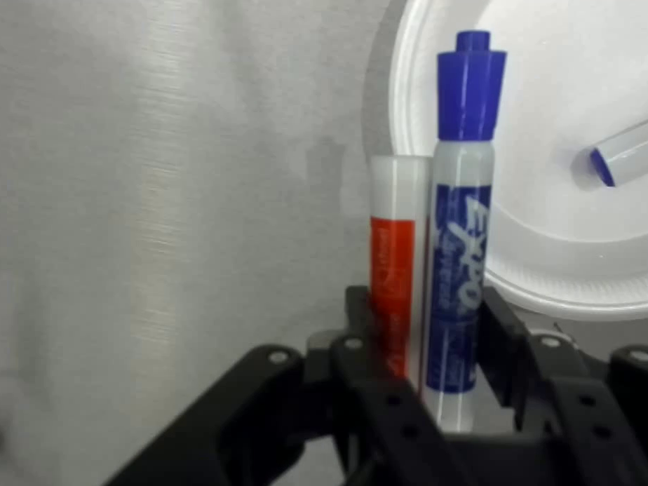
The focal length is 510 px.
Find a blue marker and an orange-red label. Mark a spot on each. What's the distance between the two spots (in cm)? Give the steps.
Blue marker: pixel (469, 67), depth ≈ 13.3 cm
Orange-red label: pixel (391, 232), depth ≈ 14.8 cm
Gap across the image ≈ 4.6 cm
Depth gap = 14.8 - 13.3 = 1.5 cm
Total distance = sqrt(gap across the image^2 + depth gap^2) = sqrt(4.6^2 + 1.5^2) = 4.8 cm
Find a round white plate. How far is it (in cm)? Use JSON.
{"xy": [609, 253], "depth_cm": 27.2}
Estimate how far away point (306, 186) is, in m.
0.28
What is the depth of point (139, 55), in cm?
26.4
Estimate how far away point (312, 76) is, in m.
0.26
